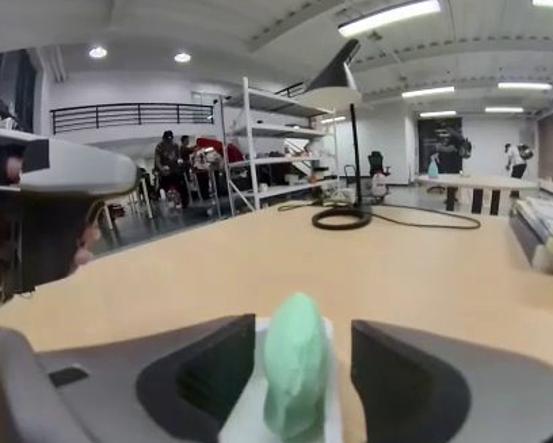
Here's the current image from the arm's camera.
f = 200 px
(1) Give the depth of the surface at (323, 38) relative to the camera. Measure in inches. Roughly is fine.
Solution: 99 in
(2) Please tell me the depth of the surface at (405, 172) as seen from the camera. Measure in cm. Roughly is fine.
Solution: 476 cm
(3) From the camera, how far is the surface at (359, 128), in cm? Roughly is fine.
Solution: 525 cm
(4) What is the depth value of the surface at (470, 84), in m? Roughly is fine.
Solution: 2.99 m
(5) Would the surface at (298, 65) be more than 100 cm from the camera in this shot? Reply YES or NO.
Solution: YES
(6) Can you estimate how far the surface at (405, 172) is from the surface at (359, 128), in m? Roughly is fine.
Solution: 1.83 m
